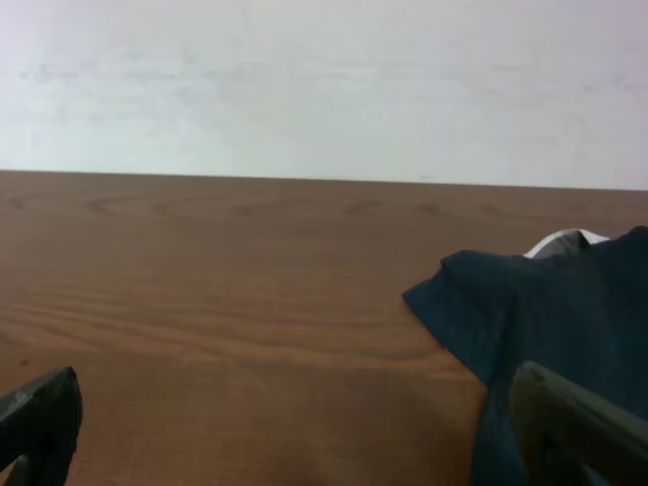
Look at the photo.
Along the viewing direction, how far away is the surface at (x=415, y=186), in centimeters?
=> Its depth is about 59 cm.
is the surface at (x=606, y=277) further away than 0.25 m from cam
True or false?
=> true
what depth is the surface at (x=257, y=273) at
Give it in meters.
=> Maybe 0.42 m.
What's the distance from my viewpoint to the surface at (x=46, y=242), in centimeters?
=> Looks like 45 cm.
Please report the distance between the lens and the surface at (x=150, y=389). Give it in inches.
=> It's roughly 12 in from the lens.
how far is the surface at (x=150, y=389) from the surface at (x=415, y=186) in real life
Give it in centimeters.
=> 42 cm
